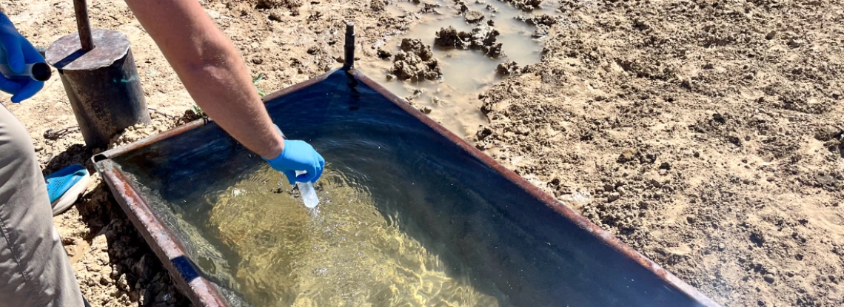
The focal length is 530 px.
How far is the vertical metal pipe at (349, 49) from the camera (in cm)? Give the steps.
Opposite edges: (350, 22), (347, 71)
True size ≈ 24.8 cm
Size in pixels = √((350 - 347)² + (71 - 22)²) = 49 px
Distance = focal length · true size / size in pixels = 530 · 24.8 / 49 = 268.2 cm
